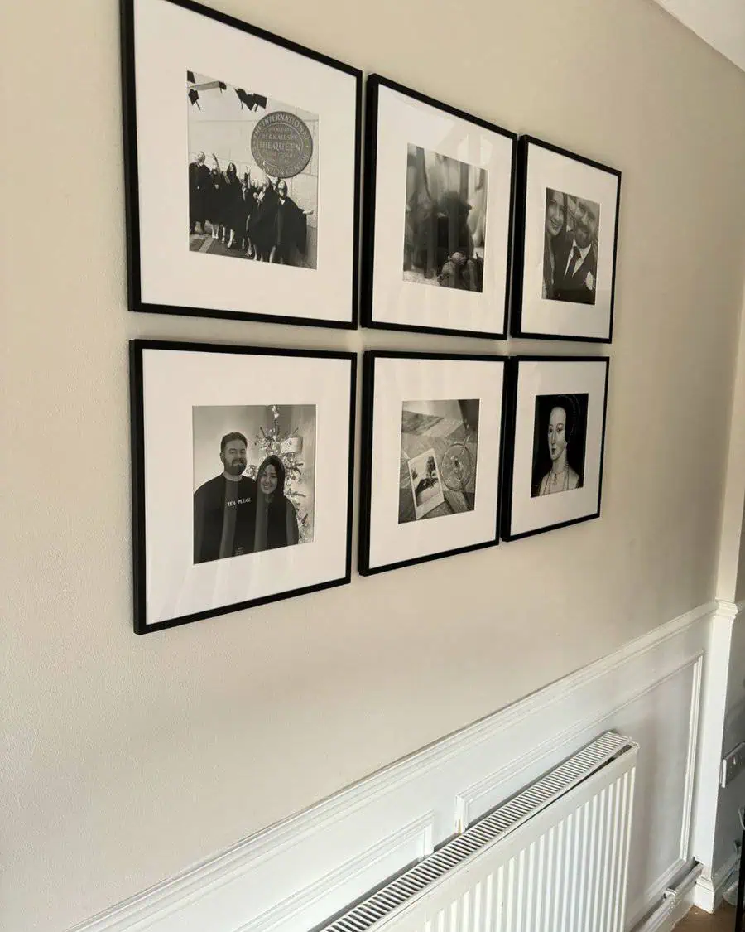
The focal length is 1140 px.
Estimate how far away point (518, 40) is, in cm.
268.4
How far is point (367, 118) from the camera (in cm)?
233.6
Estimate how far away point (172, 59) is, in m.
2.01
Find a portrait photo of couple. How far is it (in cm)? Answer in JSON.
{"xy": [252, 479], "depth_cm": 222.9}
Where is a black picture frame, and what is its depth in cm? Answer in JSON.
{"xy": [141, 476], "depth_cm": 205.9}
